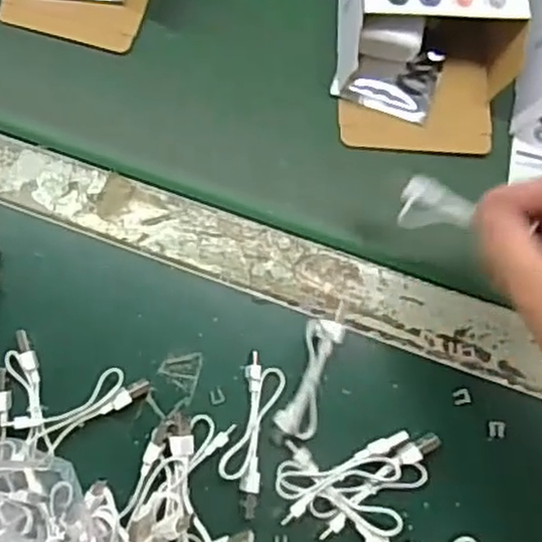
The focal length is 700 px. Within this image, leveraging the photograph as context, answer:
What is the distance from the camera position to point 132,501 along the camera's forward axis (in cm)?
36.6

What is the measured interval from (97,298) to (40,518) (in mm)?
117

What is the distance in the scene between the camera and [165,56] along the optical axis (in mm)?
445

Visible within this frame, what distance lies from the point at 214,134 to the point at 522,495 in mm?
271

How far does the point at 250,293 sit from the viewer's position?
408mm

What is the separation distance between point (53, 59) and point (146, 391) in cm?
22.2

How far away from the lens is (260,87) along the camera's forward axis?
0.452 metres

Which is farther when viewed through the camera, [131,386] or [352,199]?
[352,199]

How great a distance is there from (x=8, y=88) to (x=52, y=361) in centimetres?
18.0

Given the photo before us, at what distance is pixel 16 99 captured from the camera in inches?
16.79

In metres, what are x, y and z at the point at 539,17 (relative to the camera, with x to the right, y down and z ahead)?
(0.167, -0.162, 0.458)

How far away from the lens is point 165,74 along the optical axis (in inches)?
17.42

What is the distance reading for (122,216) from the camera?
16.36 inches

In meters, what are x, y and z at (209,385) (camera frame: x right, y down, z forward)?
(-0.035, 0.062, 0.396)

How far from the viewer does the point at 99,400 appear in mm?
373

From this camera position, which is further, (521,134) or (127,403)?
(521,134)

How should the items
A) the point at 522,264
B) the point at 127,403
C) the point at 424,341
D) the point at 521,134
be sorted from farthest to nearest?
the point at 521,134 → the point at 424,341 → the point at 127,403 → the point at 522,264

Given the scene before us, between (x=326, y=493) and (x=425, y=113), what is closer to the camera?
(x=326, y=493)

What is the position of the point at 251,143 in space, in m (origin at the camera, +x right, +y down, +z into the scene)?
(-0.013, -0.082, 0.444)

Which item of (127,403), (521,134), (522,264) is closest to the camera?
(522,264)

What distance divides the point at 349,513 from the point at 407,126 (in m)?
0.231

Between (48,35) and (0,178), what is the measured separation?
0.348ft

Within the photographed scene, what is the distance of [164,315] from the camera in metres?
0.400
